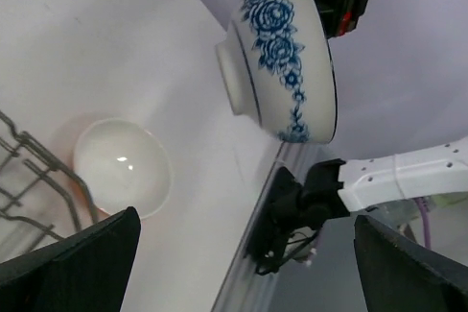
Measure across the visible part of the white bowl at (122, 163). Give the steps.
Physical span ≈ 11.8 cm
Edge pixels: (96, 122), (152, 213)
Apparent span = sqrt((152 - 96)^2 + (213 - 122)^2) = 107 px
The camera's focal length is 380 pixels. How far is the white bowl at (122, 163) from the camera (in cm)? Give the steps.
Distance = focal length * physical span / apparent span = 380 * 11.8 / 107 = 41.9 cm
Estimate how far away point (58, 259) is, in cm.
9.3
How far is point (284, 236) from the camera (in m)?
0.63
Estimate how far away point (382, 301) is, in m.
0.11
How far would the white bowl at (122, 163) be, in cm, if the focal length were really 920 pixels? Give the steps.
Distance = focal length * physical span / apparent span = 920 * 11.8 / 107 = 101.5 cm
